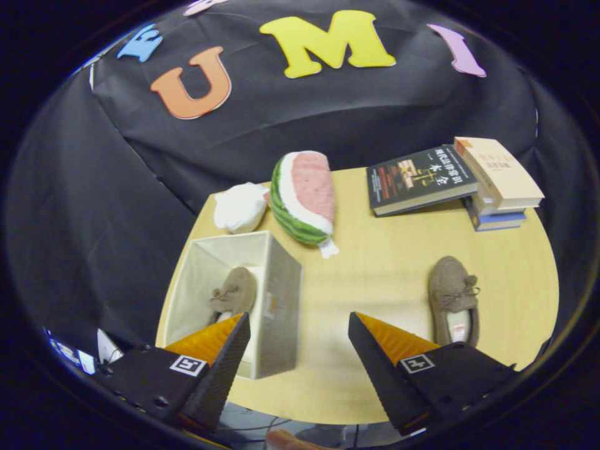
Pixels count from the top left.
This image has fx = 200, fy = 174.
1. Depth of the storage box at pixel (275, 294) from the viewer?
30.7 cm
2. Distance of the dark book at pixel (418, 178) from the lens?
40.9 cm
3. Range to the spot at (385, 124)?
56.1 cm
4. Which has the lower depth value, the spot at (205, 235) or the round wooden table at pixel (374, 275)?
the round wooden table at pixel (374, 275)
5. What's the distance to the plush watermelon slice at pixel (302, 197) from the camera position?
42.2 cm
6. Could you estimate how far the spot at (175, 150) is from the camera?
71.8 cm
